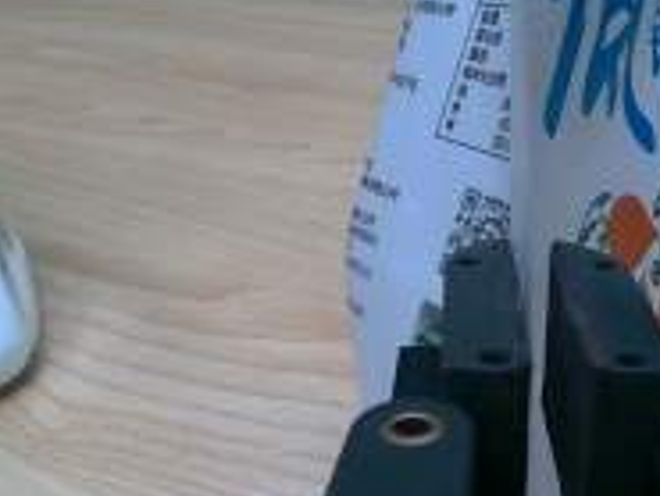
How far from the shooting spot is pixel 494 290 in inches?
3.67

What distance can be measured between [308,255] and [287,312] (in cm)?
3.3

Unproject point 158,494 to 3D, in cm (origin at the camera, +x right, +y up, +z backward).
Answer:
(-4.0, -5.8, -19.1)

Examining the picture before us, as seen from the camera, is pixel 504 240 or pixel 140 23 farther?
pixel 140 23

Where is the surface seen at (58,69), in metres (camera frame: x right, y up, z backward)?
(-0.152, 0.102, -0.485)

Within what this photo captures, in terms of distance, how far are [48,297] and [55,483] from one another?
87 mm

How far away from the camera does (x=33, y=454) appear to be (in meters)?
0.209

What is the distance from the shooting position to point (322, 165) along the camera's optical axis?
333 mm

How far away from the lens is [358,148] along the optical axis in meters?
0.342

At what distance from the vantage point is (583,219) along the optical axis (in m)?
0.119

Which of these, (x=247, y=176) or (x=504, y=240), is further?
(x=247, y=176)

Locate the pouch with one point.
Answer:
(604,83)

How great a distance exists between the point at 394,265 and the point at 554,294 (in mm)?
53

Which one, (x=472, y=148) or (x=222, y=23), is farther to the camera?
(x=222, y=23)

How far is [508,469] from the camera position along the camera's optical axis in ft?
0.247

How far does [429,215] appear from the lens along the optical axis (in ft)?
0.449

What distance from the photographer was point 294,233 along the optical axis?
0.287 m

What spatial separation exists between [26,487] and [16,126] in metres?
0.256
